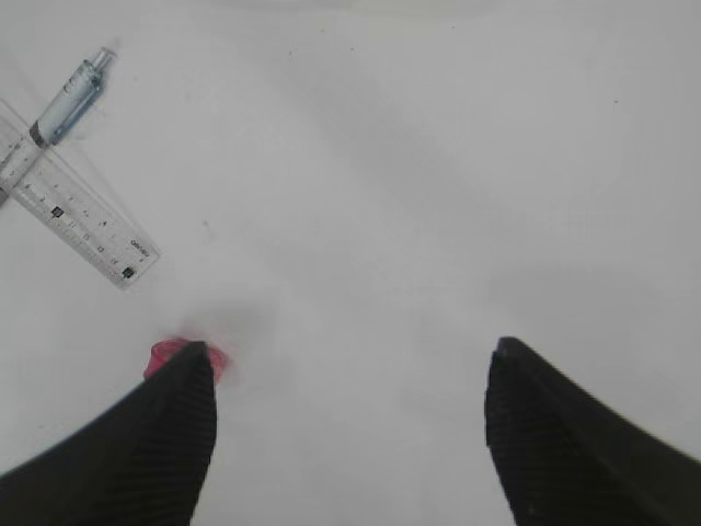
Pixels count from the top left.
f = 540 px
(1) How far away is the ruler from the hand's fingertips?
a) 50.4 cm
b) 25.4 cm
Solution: b) 25.4 cm
